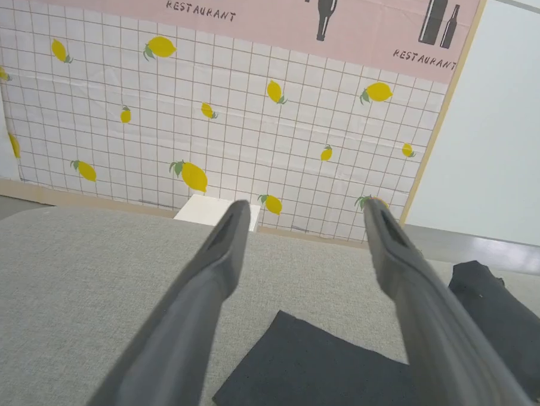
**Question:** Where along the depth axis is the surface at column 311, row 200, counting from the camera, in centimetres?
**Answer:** ~95.4 centimetres.

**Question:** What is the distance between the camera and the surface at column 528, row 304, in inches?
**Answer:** ~14.7 inches.

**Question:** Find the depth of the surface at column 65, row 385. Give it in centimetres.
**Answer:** ~22.5 centimetres.

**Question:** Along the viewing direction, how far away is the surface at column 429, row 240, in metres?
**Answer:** ~1.198 metres.

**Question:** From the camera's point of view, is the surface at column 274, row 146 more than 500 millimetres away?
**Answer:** Yep.

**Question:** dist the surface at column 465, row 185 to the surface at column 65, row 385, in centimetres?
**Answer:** ~124.6 centimetres.

